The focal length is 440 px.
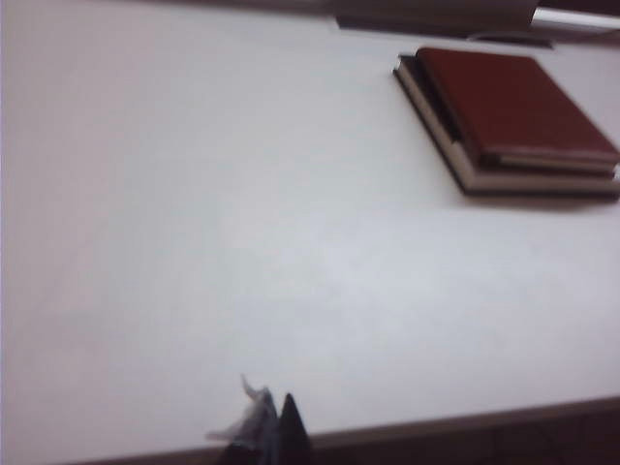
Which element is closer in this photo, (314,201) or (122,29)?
(314,201)

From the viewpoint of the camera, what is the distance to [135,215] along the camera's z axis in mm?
330

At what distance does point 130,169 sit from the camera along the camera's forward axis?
365 millimetres

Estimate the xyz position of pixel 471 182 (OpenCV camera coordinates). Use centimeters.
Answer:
(14.0, -4.7, 40.2)

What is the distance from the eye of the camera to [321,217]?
0.358 meters

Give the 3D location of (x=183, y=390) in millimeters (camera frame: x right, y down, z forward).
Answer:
(-74, 86, 242)

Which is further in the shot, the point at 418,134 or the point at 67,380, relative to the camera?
the point at 418,134

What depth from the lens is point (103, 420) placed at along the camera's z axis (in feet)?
0.741

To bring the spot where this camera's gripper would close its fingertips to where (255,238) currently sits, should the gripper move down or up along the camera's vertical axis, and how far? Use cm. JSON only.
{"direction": "up", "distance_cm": 3.4}

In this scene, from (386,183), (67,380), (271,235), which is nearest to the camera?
(67,380)

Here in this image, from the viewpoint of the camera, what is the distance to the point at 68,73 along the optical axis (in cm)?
45.4

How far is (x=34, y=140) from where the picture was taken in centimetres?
37.2

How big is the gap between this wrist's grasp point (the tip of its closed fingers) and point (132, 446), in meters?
0.165

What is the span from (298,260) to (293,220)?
0.042 m

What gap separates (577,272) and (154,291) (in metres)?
0.324

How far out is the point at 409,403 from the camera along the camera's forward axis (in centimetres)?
25.7

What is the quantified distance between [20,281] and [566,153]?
440 mm

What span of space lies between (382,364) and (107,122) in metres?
0.324

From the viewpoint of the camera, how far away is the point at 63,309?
0.267 metres

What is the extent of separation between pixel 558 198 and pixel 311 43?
37.2 cm

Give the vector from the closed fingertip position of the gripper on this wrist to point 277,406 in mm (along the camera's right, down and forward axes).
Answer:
(-13, 58, 149)

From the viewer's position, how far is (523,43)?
72.7 centimetres

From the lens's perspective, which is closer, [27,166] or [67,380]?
[67,380]

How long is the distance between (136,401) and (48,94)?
0.332 meters

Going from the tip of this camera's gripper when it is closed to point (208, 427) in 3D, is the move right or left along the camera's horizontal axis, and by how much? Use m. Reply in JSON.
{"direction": "left", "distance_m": 0.048}

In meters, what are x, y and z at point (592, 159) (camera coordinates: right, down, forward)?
(0.249, -0.068, 0.402)

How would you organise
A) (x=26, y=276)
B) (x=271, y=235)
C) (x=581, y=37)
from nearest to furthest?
(x=26, y=276) → (x=271, y=235) → (x=581, y=37)
